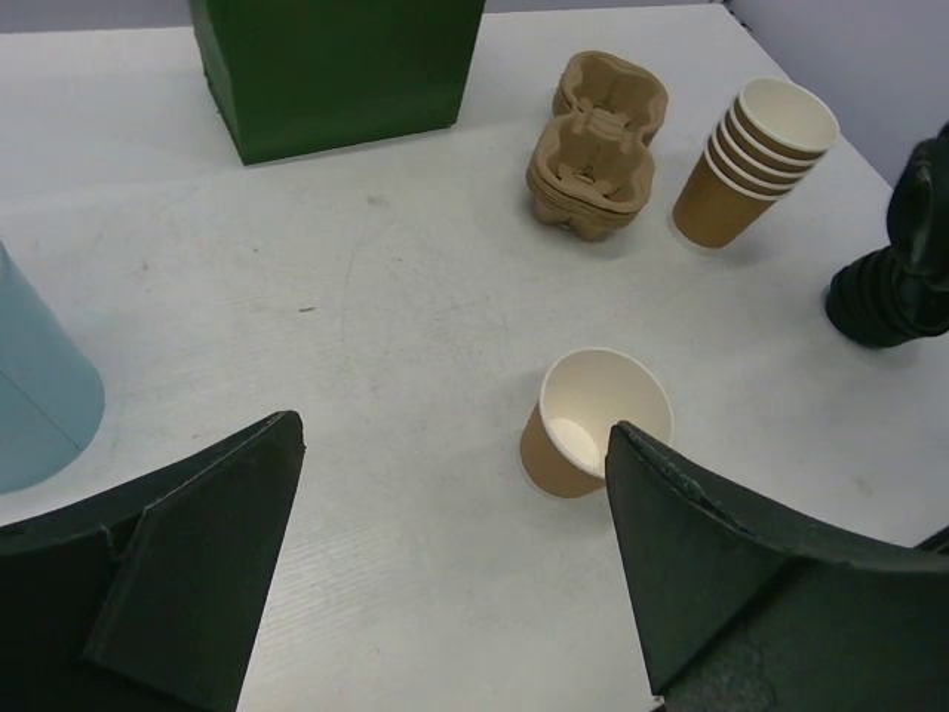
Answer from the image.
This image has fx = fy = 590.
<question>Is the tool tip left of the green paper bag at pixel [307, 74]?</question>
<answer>No.</answer>
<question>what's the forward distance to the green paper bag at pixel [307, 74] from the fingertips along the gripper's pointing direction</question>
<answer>37.5 cm.</answer>
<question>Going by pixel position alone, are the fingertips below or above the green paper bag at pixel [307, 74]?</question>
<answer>Below.</answer>
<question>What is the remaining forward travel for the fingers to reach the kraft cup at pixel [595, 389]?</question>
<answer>16.5 cm.</answer>
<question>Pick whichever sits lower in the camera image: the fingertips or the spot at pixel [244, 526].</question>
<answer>The spot at pixel [244, 526].</answer>
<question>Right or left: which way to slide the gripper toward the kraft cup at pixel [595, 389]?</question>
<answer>Right.</answer>
